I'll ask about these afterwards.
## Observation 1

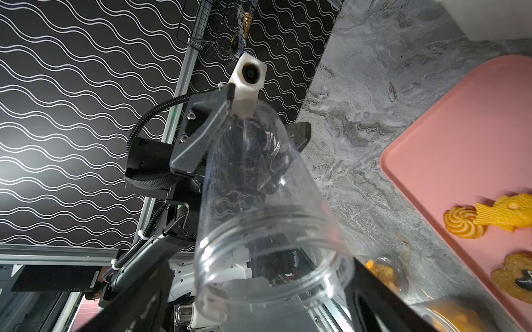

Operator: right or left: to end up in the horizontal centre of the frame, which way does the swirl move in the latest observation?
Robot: left
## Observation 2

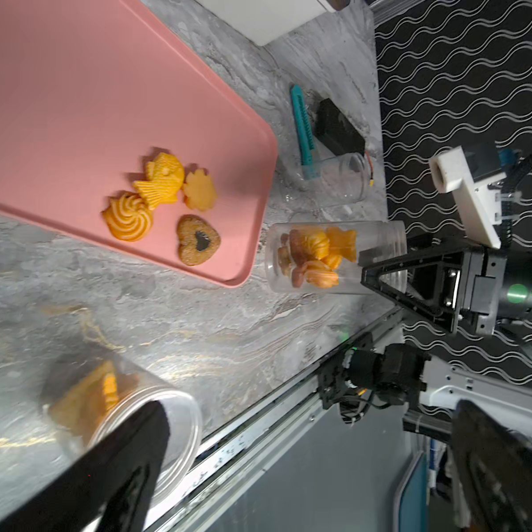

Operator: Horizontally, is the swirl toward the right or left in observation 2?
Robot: left
